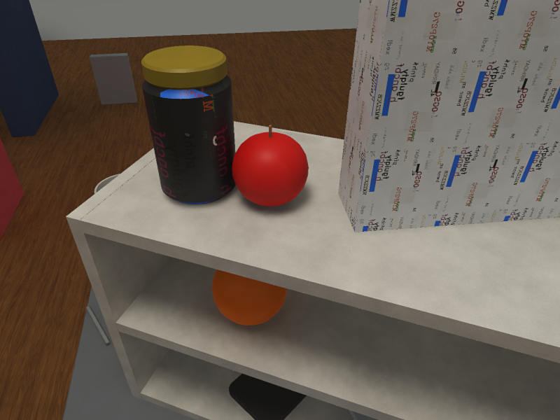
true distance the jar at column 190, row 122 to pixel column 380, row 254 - 0.175 m
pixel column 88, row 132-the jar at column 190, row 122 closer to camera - The jar at column 190, row 122
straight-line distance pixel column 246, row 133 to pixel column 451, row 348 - 0.313 m
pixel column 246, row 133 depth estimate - 0.480 m
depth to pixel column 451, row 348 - 0.405 m
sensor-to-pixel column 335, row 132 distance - 2.689 m
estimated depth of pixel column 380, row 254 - 0.317 m
